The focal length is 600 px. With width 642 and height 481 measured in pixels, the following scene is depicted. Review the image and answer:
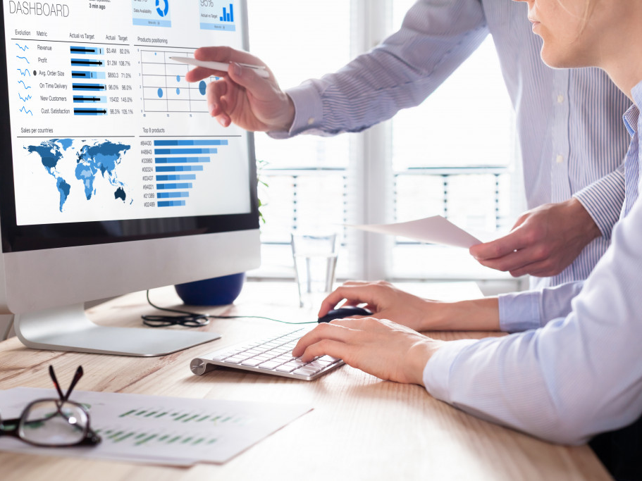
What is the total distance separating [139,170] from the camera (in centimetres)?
104

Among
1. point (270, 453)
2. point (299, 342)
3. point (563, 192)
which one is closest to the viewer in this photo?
point (270, 453)

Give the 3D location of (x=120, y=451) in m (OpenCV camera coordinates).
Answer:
(-0.18, 0.18, 0.52)

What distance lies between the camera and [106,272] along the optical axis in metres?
0.98

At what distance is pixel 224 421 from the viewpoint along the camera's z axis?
592mm

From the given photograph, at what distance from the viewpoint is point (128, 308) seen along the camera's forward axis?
138cm

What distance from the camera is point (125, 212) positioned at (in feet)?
3.34

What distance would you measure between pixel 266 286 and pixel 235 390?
101 cm

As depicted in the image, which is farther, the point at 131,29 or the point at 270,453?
the point at 131,29

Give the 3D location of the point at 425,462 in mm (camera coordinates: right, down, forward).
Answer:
(89, 190, 511)

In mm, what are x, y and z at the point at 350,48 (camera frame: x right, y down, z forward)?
(148, -965, 2992)

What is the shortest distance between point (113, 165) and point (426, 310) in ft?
1.96

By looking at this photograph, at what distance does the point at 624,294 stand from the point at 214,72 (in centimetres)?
86

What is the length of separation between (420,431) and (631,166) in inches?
23.3

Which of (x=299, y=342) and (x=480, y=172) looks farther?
(x=480, y=172)

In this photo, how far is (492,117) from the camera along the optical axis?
297cm

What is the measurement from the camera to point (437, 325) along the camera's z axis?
105cm

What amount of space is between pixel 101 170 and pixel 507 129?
241cm

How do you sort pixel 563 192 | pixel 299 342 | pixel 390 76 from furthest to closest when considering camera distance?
pixel 390 76 > pixel 563 192 > pixel 299 342

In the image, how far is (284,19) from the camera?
302 centimetres

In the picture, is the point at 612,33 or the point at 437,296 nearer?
the point at 612,33

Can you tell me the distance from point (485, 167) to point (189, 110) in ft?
7.26

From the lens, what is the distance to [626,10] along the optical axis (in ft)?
2.89
